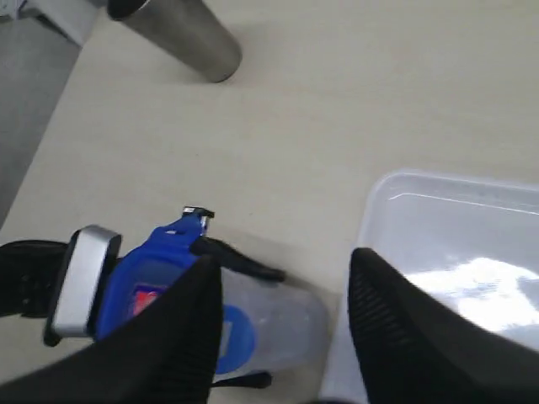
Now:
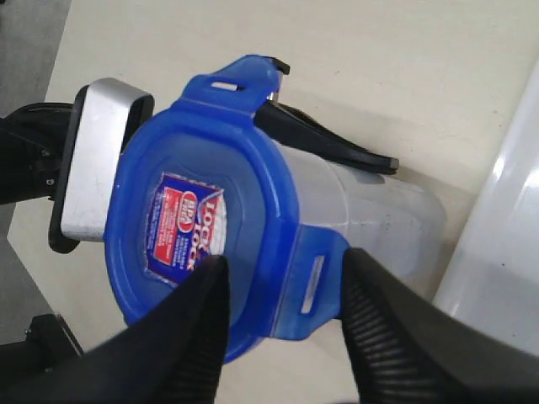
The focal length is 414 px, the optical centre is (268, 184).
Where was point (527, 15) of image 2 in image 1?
[361, 181]
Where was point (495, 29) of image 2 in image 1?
[344, 189]
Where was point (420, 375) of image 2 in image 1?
on the gripper
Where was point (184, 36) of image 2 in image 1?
[136, 185]
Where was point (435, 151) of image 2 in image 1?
[315, 267]
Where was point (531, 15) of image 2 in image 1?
[363, 181]
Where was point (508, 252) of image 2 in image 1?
hidden
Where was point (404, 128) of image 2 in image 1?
[295, 251]
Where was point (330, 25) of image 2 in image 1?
[245, 181]
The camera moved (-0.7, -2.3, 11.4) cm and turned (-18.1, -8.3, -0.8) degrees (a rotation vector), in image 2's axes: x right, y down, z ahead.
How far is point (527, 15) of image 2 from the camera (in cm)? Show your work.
In image 1: (361, 181)
Lens distortion: small
Corrected for the turn = (361, 181) rotated by (18.1, 8.3, 0.8) degrees = (435, 44)
Shift in x = 435 - 527 = -92 px
Pixels from centre = 435 - 268 = 167 px
Depth = (focal length · move right - pixels from centre · move ahead) / shift = (414 · (-0.7) - 167 · 11.4) / (-92) = (-289.8 - 1903.8) / (-92) = -2193.6 / (-92) = 23.8 cm
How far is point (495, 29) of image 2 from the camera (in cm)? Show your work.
In image 1: (344, 189)
Lens distortion: small
Corrected for the turn = (344, 189) rotated by (18.1, 8.3, 0.8) degrees = (415, 53)
Shift in x = 415 - 495 = -80 px
Pixels from centre = 415 - 268 = 147 px
Depth = (focal length · move right - pixels from centre · move ahead) / shift = (414 · (-0.7) - 147 · 11.4) / (-80) = (-289.8 - 1675.8) / (-80) = -1965.6 / (-80) = 24.6 cm
